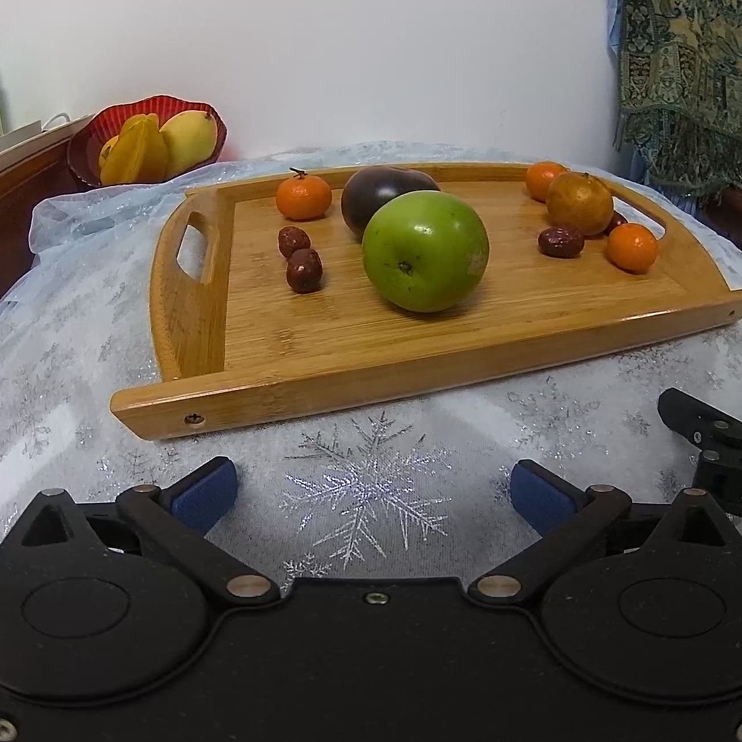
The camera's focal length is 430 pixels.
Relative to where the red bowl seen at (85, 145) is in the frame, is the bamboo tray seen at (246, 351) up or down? down
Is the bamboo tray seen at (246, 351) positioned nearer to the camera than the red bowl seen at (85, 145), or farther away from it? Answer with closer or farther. closer
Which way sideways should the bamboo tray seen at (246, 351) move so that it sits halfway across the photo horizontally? right
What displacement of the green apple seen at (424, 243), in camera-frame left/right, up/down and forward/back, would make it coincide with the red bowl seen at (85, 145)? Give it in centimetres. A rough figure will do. 40 left / 23 up / 23 forward
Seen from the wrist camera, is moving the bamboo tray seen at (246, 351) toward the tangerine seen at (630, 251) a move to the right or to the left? right
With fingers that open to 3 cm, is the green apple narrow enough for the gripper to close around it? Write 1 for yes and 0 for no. 0
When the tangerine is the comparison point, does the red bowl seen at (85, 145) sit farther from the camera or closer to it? farther
